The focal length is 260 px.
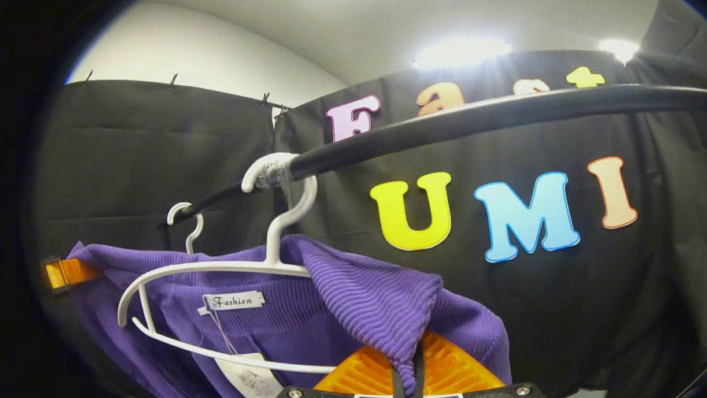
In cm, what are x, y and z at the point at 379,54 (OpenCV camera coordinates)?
(18.6, -183.7, 240.9)

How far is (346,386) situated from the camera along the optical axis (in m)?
0.073

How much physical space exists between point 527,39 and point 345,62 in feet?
6.694

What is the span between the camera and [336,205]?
3.730ft

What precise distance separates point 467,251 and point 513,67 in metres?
0.969

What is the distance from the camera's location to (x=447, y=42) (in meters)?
2.039

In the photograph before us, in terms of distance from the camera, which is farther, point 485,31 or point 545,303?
point 485,31

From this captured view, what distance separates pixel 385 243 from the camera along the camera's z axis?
982 mm

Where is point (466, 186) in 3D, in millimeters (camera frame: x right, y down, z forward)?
(417, -57, 871)

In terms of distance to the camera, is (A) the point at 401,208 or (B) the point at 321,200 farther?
(B) the point at 321,200

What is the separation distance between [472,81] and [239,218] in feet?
4.544

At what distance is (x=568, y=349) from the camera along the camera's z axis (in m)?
0.524

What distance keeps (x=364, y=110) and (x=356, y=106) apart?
0.194ft

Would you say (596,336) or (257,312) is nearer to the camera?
(257,312)

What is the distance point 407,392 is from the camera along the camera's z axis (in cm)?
6.8

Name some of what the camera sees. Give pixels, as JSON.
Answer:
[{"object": "small hook", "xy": [200, 223]}, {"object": "rail", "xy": [493, 114]}, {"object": "white hanger", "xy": [217, 268]}]

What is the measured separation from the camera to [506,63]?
0.859 metres

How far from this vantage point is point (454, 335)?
0.405 feet
